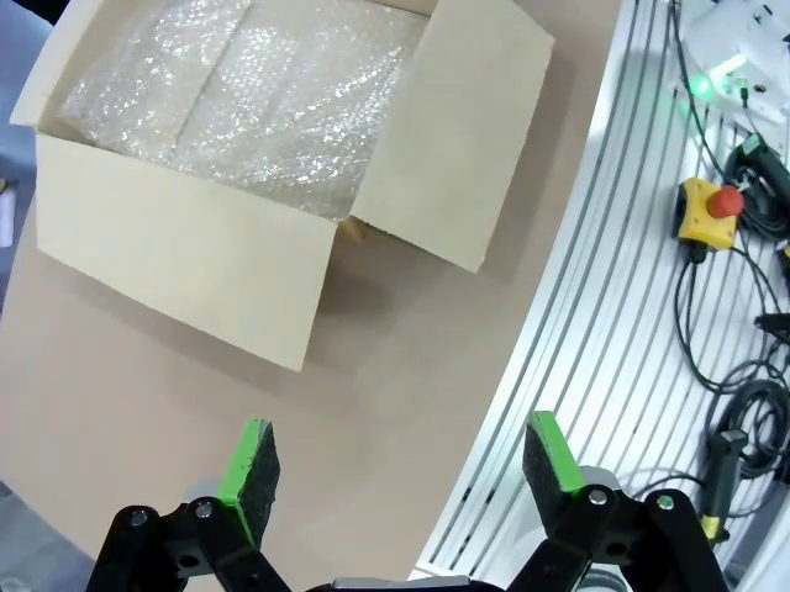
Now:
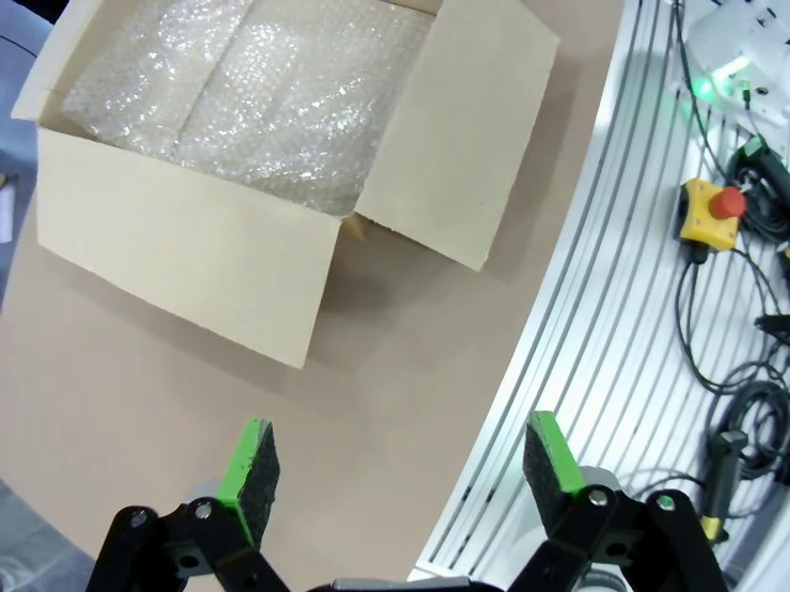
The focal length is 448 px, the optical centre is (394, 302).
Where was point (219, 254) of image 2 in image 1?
[216, 258]
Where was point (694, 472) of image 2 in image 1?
[694, 472]
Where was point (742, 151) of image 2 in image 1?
[740, 149]
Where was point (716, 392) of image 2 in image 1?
[716, 391]
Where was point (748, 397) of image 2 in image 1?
[748, 396]
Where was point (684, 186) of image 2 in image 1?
[682, 185]
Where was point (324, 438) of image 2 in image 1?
[323, 440]
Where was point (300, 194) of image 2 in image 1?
[297, 197]
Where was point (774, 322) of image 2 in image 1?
[774, 321]
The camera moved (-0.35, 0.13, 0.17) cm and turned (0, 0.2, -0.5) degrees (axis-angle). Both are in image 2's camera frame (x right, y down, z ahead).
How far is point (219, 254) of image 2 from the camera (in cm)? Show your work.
In image 1: (216, 258)
Lens distortion: too large to triangulate
Estimated depth ≈ 33.2 cm
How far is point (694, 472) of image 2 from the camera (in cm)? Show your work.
In image 1: (694, 472)
Lens distortion: too large to triangulate
Estimated depth ≈ 51.2 cm
